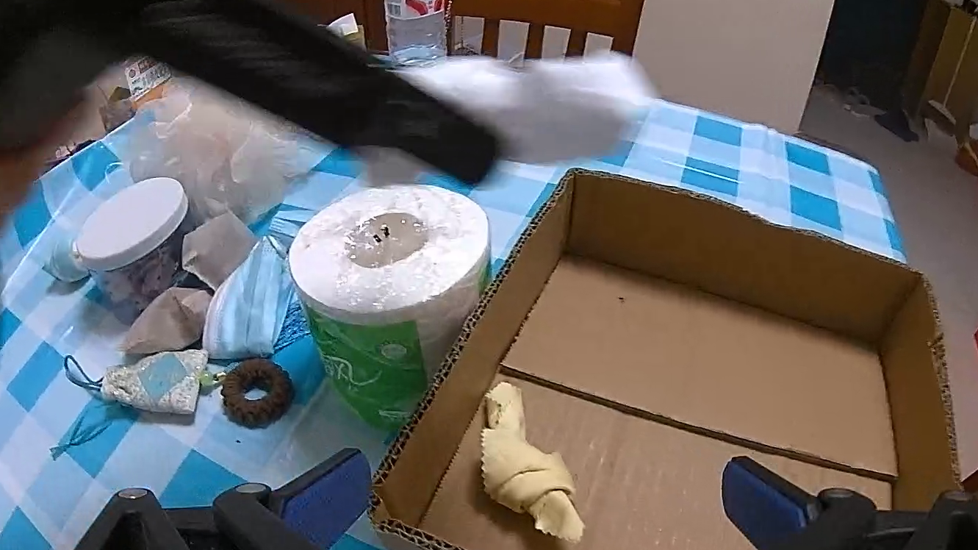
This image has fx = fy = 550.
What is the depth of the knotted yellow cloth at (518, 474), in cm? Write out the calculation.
Real span ≈ 3.5 cm
Edge pixels: (488, 493), (553, 453)
Span in the image = sqrt((553 - 488)^2 + (493 - 453)^2) = 76 px
Depth = focal length * real span / span in the image = 550 * 3.5 / 76 = 25.3 cm
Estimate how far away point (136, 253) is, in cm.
28.9
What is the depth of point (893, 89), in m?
2.961
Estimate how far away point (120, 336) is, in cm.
31.7
